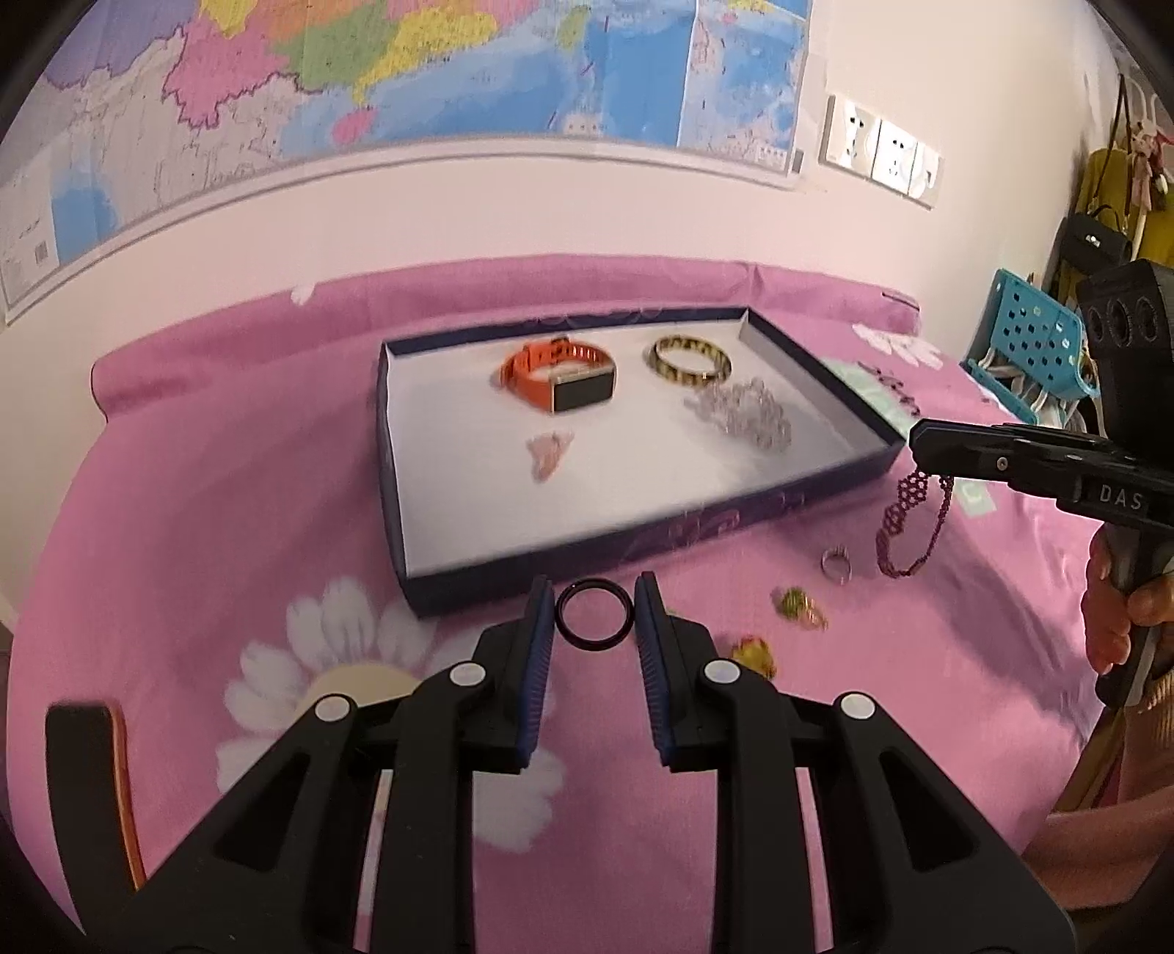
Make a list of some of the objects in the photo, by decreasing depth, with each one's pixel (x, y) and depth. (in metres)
yellow black bracelet: [722, 371]; 0.306 m
orange smart watch: [591, 384]; 0.265 m
silver ring: [836, 564]; 0.205 m

